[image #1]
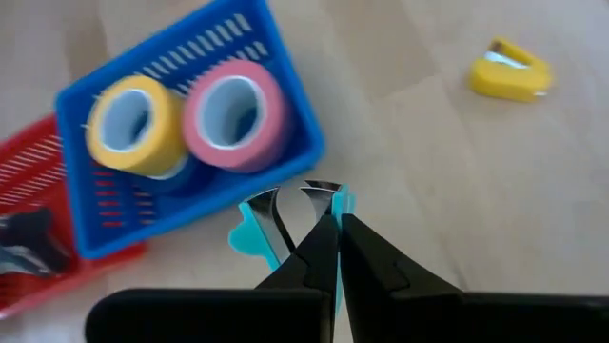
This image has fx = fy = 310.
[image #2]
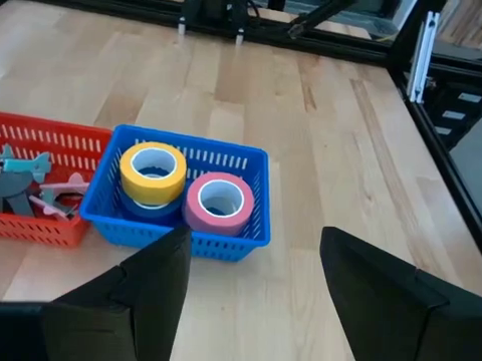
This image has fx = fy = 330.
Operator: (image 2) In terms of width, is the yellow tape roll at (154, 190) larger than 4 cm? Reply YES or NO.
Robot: YES.
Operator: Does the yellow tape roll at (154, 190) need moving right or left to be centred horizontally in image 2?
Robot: right
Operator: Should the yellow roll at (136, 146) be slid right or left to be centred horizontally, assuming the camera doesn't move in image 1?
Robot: right
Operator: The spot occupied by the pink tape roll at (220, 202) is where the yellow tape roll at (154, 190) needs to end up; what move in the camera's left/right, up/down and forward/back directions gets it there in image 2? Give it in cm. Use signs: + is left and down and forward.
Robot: (-5.9, +1.2, +2.1)
